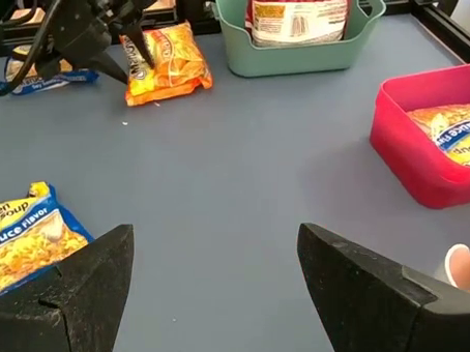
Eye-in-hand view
Q: Is it untrue that the orange noodle packet at [170, 81] is not right of the red-and-white noodle packet at [285, 22]?
A: no
Q: Which one, the orange noodle packet at [170, 81] or the red-and-white noodle packet at [285, 22], is not the leftmost of the two?
A: the red-and-white noodle packet
